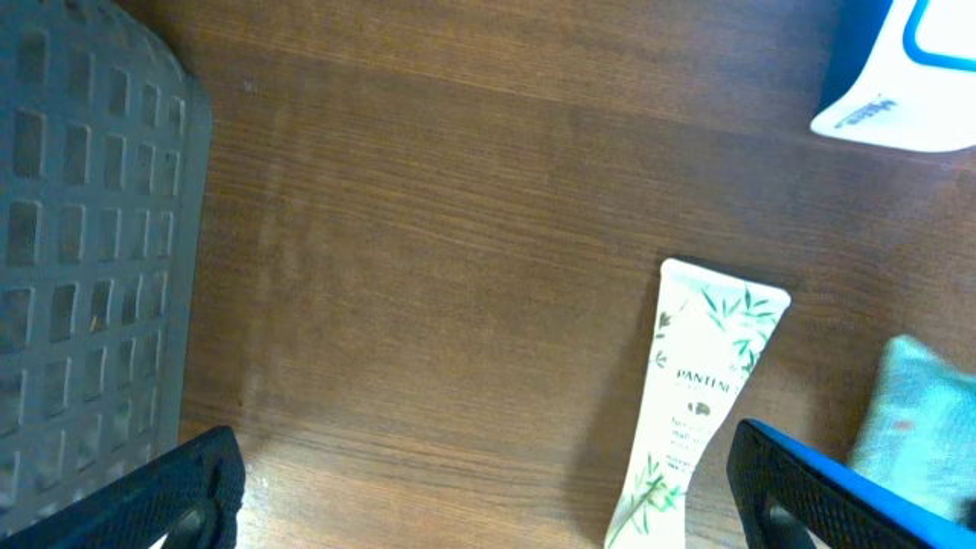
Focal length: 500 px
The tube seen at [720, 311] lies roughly 0.244 m from the fingertips.
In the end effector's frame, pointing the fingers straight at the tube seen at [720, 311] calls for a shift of 0.138 m to the right and 0.077 m down.
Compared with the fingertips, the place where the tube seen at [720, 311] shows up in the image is higher.
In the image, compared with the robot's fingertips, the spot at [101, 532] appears lower.
